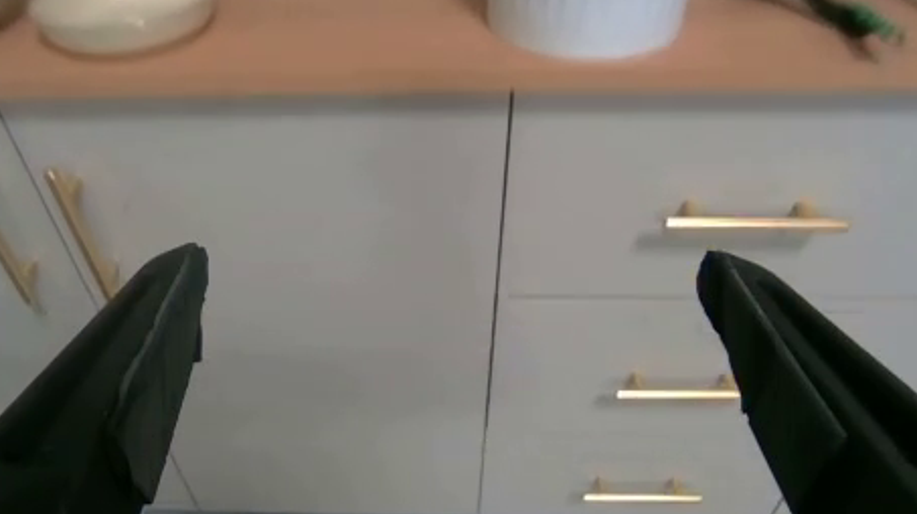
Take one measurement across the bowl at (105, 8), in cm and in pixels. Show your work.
True span ≈ 12.6 cm
Edges: (31, 8), (213, 8)
Span in the image = 213 − 31 = 182 px
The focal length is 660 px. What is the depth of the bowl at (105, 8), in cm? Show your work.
Distance from the camera = focal length × true span ÷ span in the image = 660 × 12.6 ÷ 182 = 45.7 cm
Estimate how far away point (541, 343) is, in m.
0.634
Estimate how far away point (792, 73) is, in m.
0.440
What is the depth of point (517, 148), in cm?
48.7
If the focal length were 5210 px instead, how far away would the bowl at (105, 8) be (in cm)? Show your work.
Distance from the camera = focal length × true span ÷ span in the image = 5210 × 12.6 ÷ 182 = 360.7 cm
